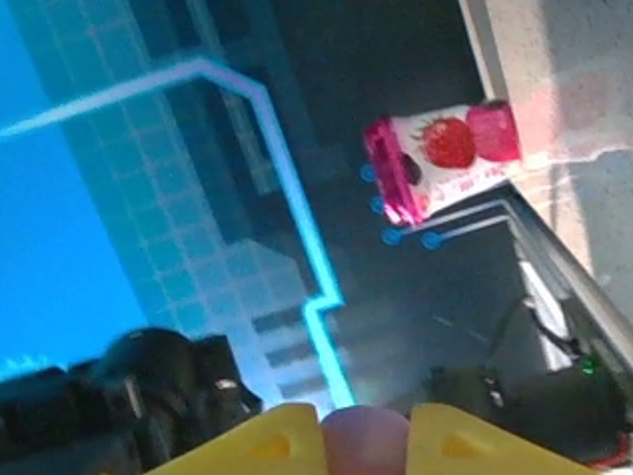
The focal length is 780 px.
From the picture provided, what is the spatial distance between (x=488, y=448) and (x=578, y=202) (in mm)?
421

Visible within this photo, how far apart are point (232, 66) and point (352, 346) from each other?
327 millimetres

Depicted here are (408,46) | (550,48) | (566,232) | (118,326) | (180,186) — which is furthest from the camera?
(118,326)

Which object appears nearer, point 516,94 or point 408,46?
point 516,94

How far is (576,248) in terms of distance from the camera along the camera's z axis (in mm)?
521

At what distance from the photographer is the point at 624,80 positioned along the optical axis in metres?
0.31

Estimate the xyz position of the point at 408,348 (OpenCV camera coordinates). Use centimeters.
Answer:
(10.1, 12.0, 86.7)

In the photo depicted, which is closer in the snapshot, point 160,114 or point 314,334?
point 160,114

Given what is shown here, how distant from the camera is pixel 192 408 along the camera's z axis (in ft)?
1.03

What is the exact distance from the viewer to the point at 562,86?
1.371 ft

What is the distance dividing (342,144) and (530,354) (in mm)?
317

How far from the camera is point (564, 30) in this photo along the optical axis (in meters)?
0.38

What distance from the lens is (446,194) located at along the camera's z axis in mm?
613

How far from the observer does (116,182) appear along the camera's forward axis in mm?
805

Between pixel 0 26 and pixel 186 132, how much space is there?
20.3cm

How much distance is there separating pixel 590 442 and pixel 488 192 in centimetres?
35.7

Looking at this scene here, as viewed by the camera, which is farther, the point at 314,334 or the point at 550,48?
the point at 314,334

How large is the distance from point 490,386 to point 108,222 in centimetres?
45.7

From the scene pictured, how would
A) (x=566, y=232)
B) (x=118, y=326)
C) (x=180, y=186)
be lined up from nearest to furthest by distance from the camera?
(x=566, y=232)
(x=180, y=186)
(x=118, y=326)

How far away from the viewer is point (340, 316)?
0.85m

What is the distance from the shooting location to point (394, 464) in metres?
0.09

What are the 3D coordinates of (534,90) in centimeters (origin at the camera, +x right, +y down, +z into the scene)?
(14.1, -9.5, 49.3)

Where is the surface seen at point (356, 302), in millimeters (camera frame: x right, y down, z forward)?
(44, 68, 849)
